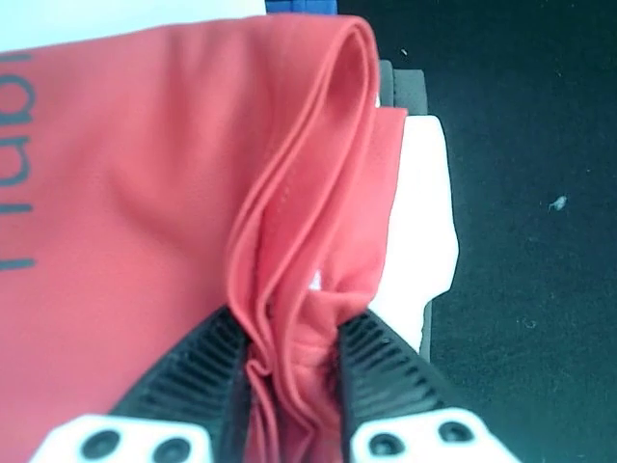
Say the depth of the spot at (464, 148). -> 0.229 m
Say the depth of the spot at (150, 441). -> 0.075 m
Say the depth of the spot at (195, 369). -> 0.094 m
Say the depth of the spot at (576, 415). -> 0.239 m
